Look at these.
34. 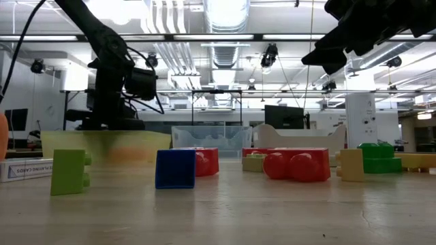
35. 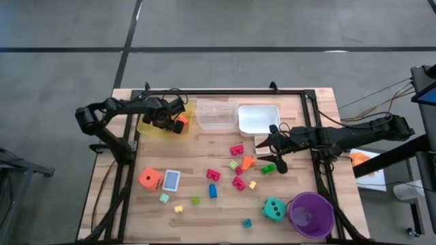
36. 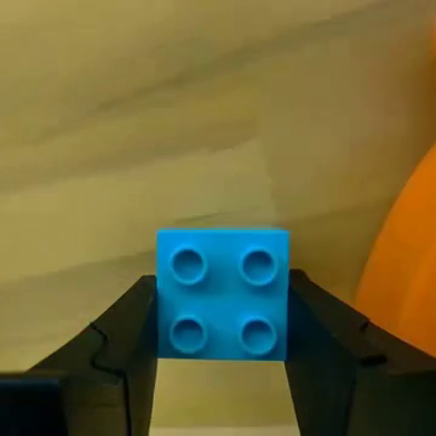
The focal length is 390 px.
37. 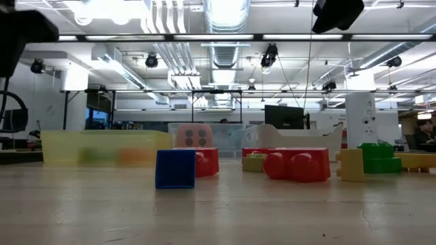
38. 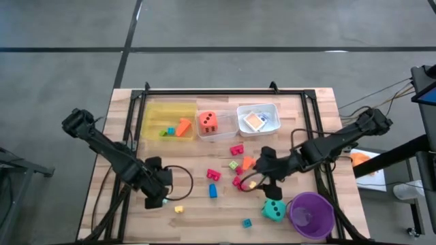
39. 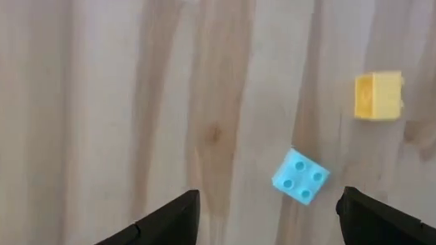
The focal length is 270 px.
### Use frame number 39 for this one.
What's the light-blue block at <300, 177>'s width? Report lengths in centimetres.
3.4

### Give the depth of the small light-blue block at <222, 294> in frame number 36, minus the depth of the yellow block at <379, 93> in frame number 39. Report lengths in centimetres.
-9.6

